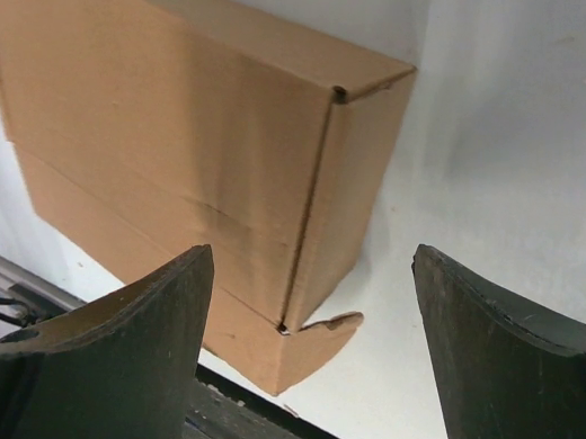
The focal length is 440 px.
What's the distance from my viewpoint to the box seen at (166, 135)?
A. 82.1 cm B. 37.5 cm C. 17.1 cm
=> C
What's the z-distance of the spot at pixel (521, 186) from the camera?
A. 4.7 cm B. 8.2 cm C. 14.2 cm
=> C
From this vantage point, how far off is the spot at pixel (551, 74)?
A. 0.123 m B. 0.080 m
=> A
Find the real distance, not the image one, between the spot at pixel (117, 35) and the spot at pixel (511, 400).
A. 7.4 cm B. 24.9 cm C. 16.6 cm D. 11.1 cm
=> C
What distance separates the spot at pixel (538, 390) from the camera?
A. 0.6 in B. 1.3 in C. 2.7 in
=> C
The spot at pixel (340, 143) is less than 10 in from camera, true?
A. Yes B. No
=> A
